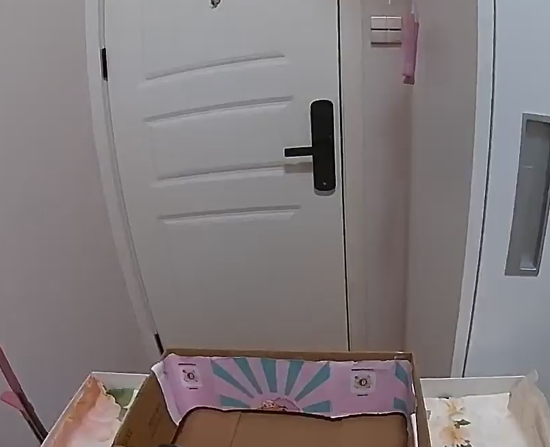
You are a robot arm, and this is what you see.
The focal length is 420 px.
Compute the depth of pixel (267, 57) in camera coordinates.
The image puts pixel (267, 57) at a depth of 1182 mm.
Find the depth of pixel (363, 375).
From the lens, pixel (363, 375) is about 456 mm away.
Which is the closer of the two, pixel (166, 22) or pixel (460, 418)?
Of pixel (166, 22) and pixel (460, 418), the lower depth value goes to pixel (460, 418).
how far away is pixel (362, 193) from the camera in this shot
Measured from the camera, pixel (362, 193) is 1254 mm away.
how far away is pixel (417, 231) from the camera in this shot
The distance between the lens and pixel (417, 231) is 968 mm.
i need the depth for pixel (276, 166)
The image puts pixel (276, 166) at a depth of 1283 mm.
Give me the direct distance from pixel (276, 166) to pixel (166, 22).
Pixel (276, 166) and pixel (166, 22) are 604 mm apart.
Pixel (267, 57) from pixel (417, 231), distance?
The Euclidean distance from pixel (267, 57) to pixel (417, 231) measures 669 mm.
